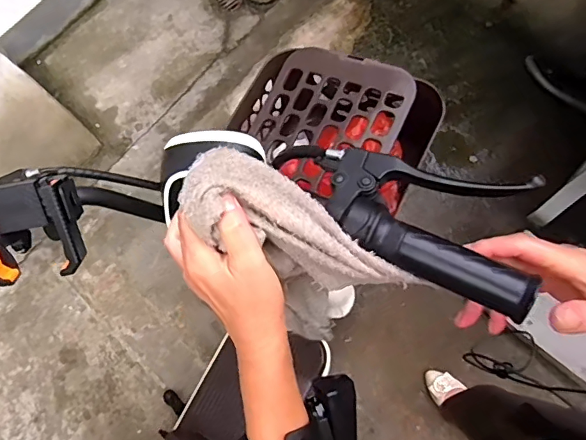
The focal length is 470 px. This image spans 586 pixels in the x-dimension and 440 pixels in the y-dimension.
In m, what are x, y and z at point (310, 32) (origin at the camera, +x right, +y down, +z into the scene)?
(0.067, -0.741, 1.845)

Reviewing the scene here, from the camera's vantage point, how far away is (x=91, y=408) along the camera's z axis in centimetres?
129.8

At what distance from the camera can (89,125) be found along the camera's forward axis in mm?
1636

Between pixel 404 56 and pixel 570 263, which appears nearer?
pixel 570 263

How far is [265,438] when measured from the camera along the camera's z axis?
34.5cm

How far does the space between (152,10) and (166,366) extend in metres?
1.395

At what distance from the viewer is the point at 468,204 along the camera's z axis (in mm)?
1563

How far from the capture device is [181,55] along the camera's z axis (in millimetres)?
1805

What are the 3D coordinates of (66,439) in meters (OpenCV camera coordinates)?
(-0.633, 0.614, 1.263)

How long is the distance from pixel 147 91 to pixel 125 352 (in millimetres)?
950

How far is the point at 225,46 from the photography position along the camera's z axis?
1.825m

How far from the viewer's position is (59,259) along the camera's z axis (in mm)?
1473

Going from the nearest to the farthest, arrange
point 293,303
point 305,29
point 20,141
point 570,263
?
1. point 570,263
2. point 293,303
3. point 20,141
4. point 305,29

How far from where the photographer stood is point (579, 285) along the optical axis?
0.349 metres

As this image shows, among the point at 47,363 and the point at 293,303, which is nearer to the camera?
the point at 293,303

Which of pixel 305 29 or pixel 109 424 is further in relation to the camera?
pixel 305 29

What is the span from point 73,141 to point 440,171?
1.267 meters

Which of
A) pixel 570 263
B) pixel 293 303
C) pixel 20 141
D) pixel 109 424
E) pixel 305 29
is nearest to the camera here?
pixel 570 263

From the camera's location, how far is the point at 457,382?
1.328m

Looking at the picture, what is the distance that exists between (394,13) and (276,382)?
74.87 inches

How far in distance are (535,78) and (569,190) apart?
2.098 feet

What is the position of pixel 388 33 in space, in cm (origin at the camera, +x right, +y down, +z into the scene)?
(37.7, -74.7, 190.0)

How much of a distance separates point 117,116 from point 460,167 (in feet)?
4.029
